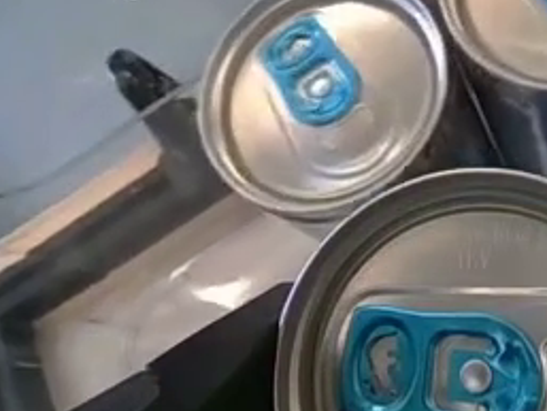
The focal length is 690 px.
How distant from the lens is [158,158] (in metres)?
0.32

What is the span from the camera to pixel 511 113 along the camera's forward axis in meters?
0.13

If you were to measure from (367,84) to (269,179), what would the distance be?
0.03 meters

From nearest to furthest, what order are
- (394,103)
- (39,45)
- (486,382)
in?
1. (486,382)
2. (394,103)
3. (39,45)

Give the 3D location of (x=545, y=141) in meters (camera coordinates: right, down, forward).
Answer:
(0.054, -0.013, 0.130)

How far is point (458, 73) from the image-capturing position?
12.9cm

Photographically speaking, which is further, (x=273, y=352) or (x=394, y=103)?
(x=394, y=103)

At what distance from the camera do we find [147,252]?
31.8 centimetres

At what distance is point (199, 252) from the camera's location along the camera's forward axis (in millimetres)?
307

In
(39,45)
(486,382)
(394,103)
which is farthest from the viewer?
(39,45)

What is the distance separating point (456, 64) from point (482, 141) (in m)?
0.02

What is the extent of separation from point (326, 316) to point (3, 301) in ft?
0.91

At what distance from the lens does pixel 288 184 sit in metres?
0.14

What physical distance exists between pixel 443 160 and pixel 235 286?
0.17 meters

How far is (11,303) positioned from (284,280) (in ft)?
0.42

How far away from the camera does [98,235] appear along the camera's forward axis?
322 mm

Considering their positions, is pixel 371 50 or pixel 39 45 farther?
pixel 39 45

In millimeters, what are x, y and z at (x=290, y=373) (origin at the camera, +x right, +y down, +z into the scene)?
(2, 20, 85)

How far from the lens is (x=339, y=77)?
133mm

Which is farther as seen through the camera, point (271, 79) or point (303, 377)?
point (271, 79)

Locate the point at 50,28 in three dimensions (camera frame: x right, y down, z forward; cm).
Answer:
(-50.8, -41.5, 175.6)

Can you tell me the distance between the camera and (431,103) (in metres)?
0.12

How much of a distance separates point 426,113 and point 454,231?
0.150 feet
